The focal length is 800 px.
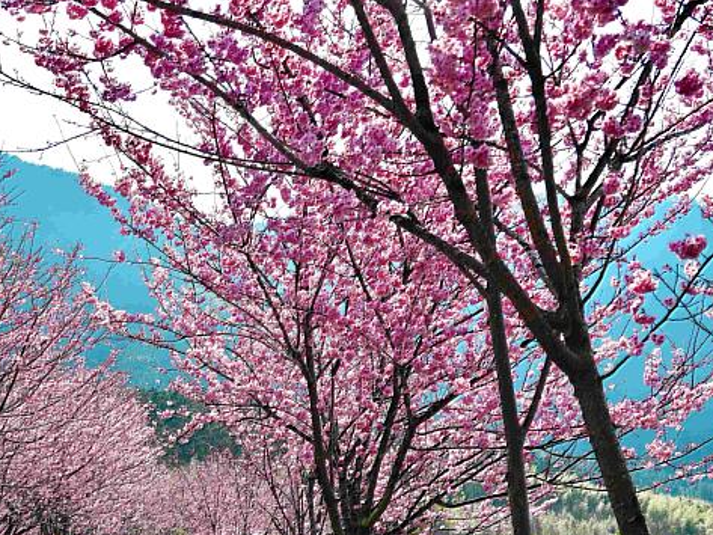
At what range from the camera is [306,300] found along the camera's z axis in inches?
186

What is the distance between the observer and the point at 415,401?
5.79 meters

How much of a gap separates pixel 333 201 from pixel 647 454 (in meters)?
3.79

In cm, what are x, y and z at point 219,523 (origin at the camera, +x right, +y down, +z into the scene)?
(-367, 683, 2123)

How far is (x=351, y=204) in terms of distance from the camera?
3.83 meters

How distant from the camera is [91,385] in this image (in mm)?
15854

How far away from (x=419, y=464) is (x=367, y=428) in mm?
513

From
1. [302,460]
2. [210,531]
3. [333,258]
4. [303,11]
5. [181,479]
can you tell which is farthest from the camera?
[181,479]

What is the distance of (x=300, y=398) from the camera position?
6.36m

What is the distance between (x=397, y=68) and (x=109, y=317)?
3.11 metres

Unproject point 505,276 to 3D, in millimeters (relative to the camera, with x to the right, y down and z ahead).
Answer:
(421, 25, 2291)

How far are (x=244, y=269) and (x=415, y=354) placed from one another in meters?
1.29

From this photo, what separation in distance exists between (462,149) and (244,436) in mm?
7679

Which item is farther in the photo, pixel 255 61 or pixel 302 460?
pixel 302 460

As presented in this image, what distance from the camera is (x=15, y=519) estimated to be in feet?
58.0

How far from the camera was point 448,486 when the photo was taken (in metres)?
5.42

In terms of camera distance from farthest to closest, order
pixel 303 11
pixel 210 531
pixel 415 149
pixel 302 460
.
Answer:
pixel 210 531 > pixel 302 460 > pixel 415 149 > pixel 303 11

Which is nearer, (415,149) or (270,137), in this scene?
(270,137)

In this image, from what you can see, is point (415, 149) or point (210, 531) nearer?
point (415, 149)

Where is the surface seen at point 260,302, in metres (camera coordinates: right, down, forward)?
(-0.62, 0.22, 5.07)

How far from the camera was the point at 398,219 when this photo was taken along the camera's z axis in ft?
8.69

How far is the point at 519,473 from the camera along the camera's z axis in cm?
292

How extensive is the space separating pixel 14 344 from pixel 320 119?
6757mm
